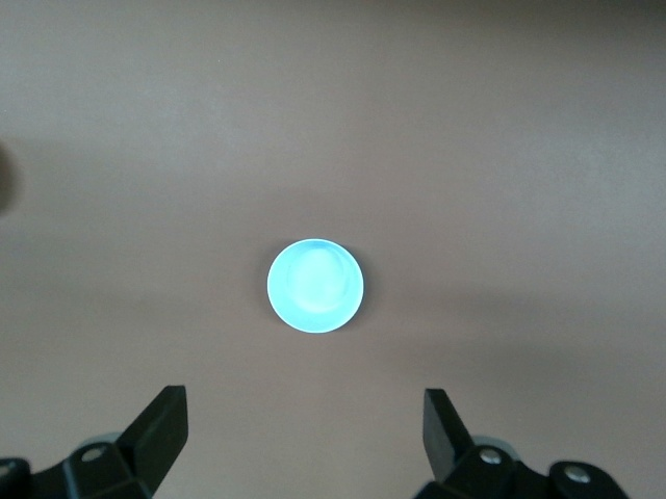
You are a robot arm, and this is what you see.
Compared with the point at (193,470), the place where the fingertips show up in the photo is higher.
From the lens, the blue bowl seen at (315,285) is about 54.1 cm away.
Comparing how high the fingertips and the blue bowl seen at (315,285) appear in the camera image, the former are lower.
